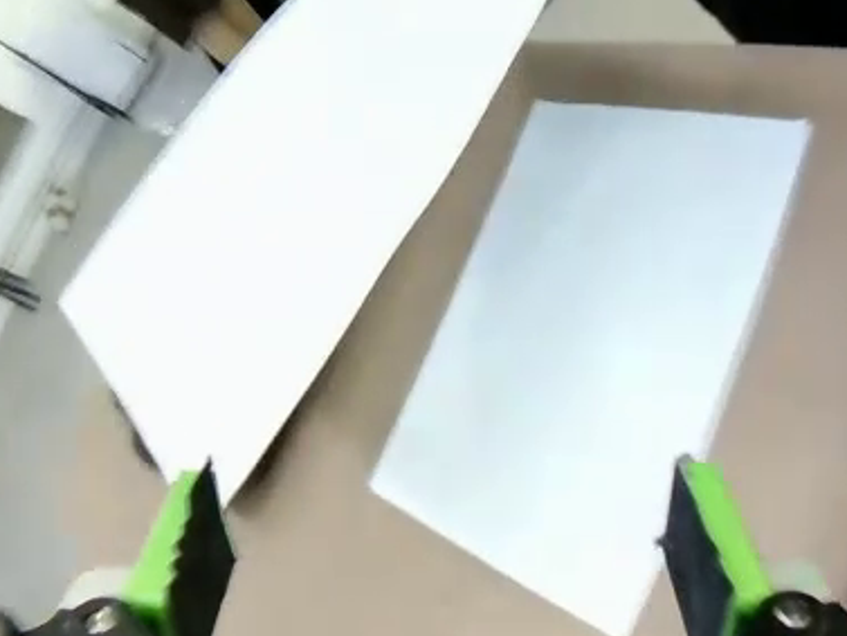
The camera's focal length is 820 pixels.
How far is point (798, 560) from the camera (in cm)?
32.3
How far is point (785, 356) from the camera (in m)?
0.374
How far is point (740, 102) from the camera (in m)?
0.459
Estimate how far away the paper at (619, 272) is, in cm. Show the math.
Physical span ≈ 29.6 cm
Endpoints: (496, 569), (686, 113)
Span in the image = √((686 - 496)² + (569 - 113)²) = 494 px
Distance = focal length × physical span / span in the image = 820 × 29.6 / 494 = 49.1 cm
